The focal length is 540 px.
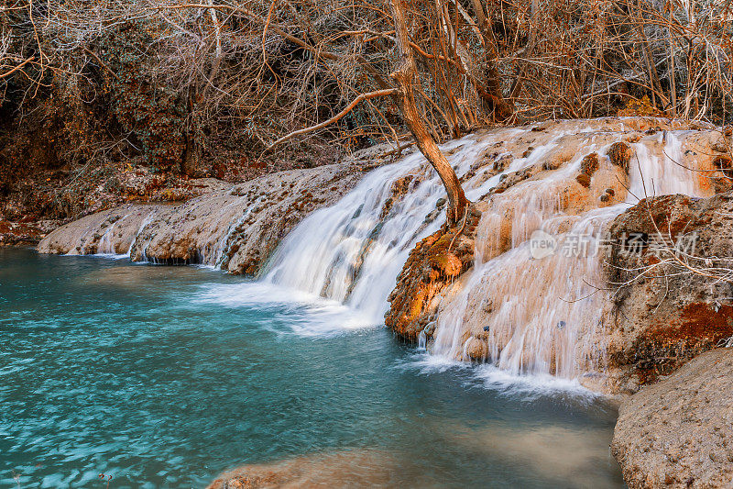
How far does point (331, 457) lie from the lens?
368cm

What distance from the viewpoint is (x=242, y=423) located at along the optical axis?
4215mm

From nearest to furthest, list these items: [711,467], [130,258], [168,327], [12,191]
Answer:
[711,467], [168,327], [130,258], [12,191]

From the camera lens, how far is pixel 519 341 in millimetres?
5098

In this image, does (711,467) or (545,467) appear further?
(545,467)

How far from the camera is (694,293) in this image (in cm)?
434

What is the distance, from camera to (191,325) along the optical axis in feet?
23.1

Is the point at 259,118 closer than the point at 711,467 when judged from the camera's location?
No

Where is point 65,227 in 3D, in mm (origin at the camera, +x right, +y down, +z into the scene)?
(-9031, -495, 16109)

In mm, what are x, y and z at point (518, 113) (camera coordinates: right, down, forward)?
(3603, -3113, 12758)

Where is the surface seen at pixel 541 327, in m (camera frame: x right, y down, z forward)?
(1.64, 0.78, 5.04)

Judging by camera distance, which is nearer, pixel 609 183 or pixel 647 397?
pixel 647 397

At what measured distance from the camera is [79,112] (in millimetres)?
17766

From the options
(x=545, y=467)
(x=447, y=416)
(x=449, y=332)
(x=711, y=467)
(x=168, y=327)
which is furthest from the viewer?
(x=168, y=327)

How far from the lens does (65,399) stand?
4.75m

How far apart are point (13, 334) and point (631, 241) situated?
721 cm

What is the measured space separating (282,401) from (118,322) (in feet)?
12.1

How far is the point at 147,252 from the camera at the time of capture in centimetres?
1315

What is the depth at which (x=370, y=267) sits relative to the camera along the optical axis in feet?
26.0

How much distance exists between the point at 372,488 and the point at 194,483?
1136 millimetres

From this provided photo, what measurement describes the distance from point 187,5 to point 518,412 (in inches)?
275

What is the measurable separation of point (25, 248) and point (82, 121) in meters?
4.65

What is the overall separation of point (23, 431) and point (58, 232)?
530 inches
